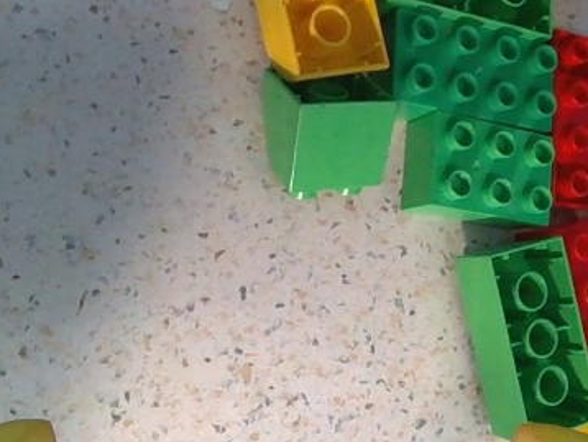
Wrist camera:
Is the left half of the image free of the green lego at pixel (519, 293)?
yes
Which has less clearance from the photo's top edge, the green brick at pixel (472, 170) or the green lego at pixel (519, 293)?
the green brick
